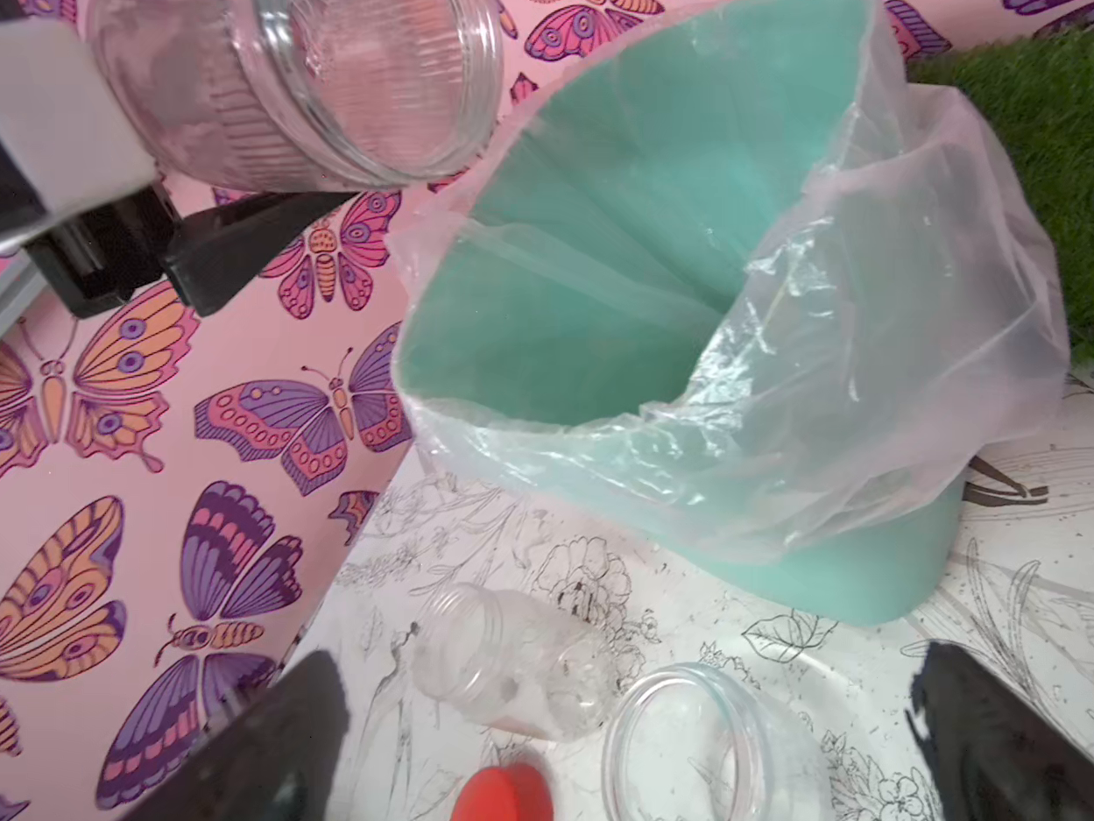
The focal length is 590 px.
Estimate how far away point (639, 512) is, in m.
0.172
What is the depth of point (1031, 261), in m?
0.169
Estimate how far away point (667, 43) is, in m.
0.298
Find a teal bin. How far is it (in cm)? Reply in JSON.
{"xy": [734, 323], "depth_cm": 15.5}
